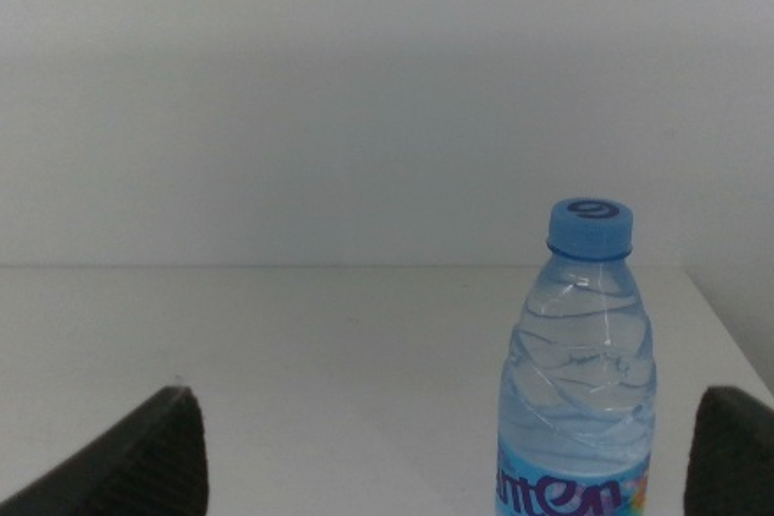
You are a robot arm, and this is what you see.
| the bottle at pixel column 579, row 367 fingertip range | 196 millimeters. |
